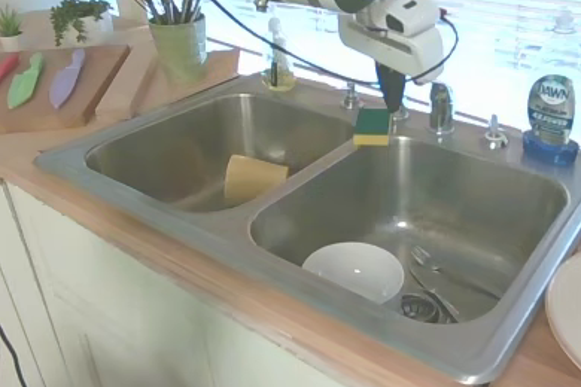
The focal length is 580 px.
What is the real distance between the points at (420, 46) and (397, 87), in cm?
12.8
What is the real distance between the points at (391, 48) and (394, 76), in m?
0.056
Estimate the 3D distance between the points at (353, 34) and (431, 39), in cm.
15.3
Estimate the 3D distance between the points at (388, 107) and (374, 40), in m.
0.124
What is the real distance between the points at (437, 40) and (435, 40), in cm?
0.3
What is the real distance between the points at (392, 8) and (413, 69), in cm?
9.1
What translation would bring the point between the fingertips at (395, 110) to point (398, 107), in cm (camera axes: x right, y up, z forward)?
0.4, 0.5, -0.9
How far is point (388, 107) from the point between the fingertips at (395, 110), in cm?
1.6
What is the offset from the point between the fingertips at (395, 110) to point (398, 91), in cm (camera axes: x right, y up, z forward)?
0.3, 2.9, -3.6
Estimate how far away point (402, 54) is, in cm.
82.1
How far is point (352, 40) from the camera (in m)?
0.908
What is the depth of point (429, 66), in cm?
80.0
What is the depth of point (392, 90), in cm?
90.0
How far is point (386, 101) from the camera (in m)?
0.931
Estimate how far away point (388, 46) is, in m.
0.841
